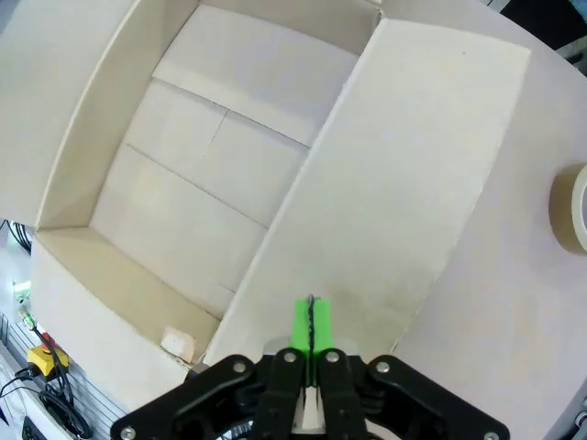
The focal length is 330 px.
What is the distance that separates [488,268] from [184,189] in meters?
0.360

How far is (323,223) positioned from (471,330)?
0.763ft

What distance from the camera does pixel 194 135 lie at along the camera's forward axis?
1.200 ft

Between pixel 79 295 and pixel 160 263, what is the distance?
0.372ft

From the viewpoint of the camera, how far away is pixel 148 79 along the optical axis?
366mm

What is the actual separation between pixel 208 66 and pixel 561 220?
45.3cm

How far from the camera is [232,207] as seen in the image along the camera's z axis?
1.185 ft

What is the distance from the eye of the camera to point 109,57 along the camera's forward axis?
0.932 feet

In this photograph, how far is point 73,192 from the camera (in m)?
0.339

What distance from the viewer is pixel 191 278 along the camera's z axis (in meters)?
0.371

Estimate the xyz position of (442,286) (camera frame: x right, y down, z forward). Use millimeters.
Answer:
(162, 64, 328)

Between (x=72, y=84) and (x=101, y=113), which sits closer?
(x=72, y=84)

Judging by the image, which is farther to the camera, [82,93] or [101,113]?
[101,113]

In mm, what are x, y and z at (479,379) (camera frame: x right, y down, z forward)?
(225, 185, 322)

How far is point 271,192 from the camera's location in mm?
354

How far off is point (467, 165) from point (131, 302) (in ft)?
1.067

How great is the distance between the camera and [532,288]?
0.309 metres

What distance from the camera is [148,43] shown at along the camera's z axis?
1.071 ft

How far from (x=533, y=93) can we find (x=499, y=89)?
0.213 meters

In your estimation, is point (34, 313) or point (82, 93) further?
point (34, 313)

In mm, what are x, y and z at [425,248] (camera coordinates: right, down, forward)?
(85, 14, 199)
